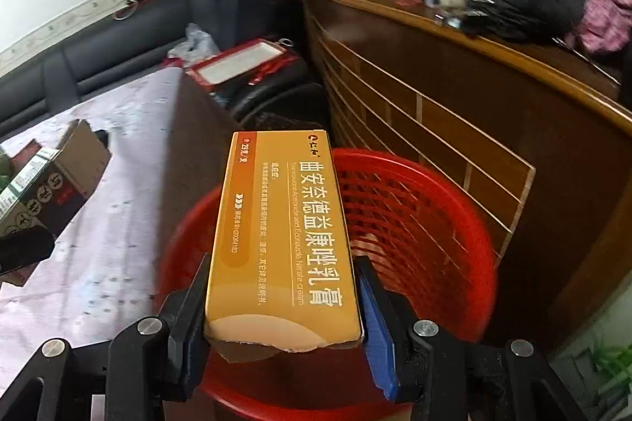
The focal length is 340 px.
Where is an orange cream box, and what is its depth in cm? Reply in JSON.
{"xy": [283, 244], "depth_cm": 10.8}
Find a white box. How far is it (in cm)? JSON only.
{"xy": [28, 189], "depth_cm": 13.7}
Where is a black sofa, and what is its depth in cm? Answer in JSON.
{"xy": [126, 44], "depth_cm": 130.1}
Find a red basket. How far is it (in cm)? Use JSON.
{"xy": [422, 229], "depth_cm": 24.7}
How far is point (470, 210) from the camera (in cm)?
19.5
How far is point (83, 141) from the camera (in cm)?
17.0
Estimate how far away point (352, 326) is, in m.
0.087
